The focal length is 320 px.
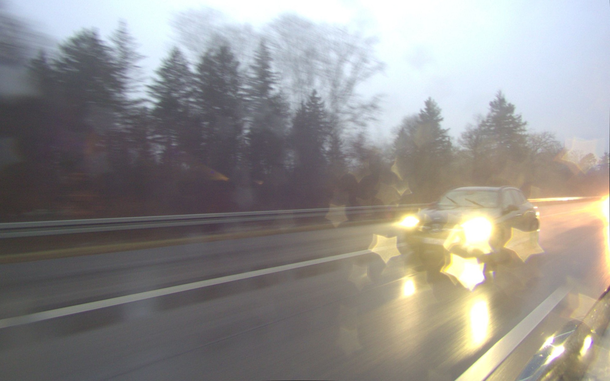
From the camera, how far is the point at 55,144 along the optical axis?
19.0 m

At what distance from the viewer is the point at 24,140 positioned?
17.2 meters

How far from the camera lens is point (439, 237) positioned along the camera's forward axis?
676cm

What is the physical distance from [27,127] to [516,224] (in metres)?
23.0

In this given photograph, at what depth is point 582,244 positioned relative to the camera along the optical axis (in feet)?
28.0

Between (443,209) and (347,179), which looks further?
(347,179)

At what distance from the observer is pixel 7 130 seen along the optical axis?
1832cm

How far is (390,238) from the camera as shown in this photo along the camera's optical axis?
31.6 ft

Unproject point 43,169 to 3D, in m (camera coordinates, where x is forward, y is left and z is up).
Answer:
(18.32, 14.97, 0.98)

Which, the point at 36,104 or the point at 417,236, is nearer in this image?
the point at 417,236

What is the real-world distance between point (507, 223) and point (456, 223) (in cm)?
99

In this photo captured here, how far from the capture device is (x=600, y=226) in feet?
43.5

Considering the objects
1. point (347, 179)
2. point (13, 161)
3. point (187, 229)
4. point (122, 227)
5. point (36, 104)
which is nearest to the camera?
point (122, 227)

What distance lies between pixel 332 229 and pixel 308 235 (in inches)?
91.1

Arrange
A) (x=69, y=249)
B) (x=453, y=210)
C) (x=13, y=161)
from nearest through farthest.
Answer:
1. (x=453, y=210)
2. (x=69, y=249)
3. (x=13, y=161)

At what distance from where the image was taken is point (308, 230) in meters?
11.7

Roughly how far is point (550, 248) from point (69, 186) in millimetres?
33587

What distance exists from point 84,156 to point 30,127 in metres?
11.4

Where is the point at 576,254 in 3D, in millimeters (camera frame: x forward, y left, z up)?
(7298, -6373, -1499)

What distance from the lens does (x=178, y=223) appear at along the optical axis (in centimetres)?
896

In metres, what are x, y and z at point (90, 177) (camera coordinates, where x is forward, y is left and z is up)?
(27.86, 18.63, 0.83)

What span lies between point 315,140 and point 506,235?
3730cm

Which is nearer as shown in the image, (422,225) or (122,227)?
(422,225)
